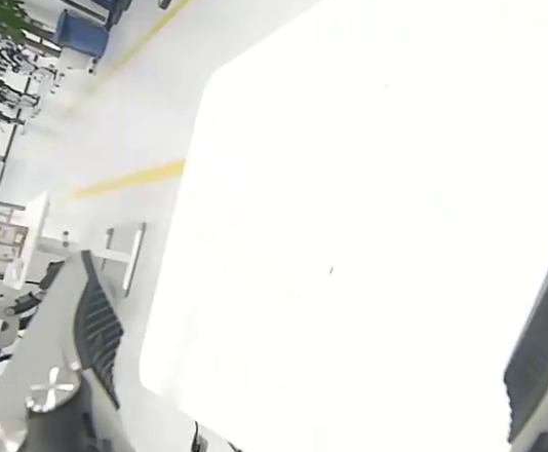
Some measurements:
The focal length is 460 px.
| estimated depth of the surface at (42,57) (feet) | 18.4 |
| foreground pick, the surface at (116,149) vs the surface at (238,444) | surface at (238,444) |
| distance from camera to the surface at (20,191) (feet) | 20.1 |
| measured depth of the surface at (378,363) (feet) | 1.3 |
